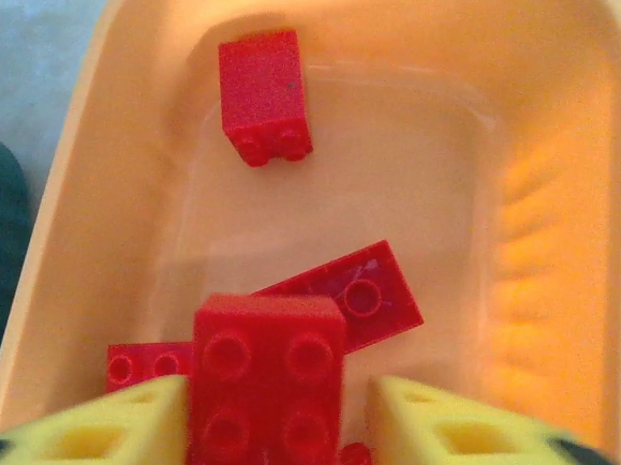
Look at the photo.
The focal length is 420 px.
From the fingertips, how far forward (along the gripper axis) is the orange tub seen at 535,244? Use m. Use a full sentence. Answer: Measured along the approach axis, the fingertips are short of the orange tub seen at 535,244 by 0.058 m.
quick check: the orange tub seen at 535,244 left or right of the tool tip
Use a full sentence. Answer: The orange tub seen at 535,244 lies to the gripper's right.
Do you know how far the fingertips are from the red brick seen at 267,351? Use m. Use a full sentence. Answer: The red brick seen at 267,351 sits 0.016 m from the gripper's fingertips.
